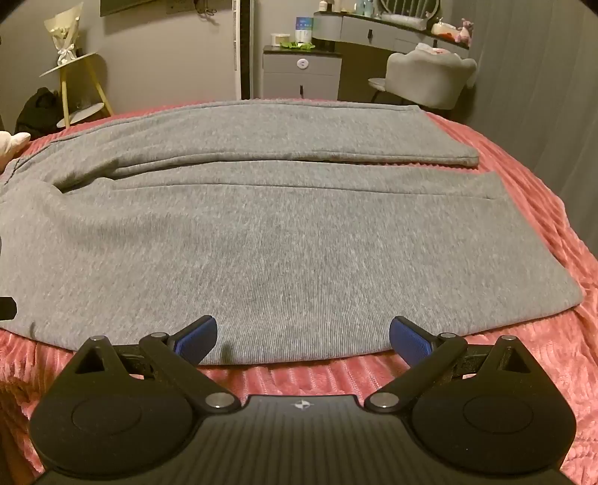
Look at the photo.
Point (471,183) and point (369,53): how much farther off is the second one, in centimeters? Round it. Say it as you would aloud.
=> Eighty-two centimetres
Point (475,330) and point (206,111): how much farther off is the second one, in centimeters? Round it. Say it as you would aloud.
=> Twenty-six centimetres
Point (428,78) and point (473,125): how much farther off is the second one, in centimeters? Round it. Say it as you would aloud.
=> Twenty-one centimetres
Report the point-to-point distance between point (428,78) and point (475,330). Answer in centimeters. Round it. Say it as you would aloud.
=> One hundred thirty centimetres
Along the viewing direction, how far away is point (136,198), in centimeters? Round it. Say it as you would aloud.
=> Twenty-nine centimetres
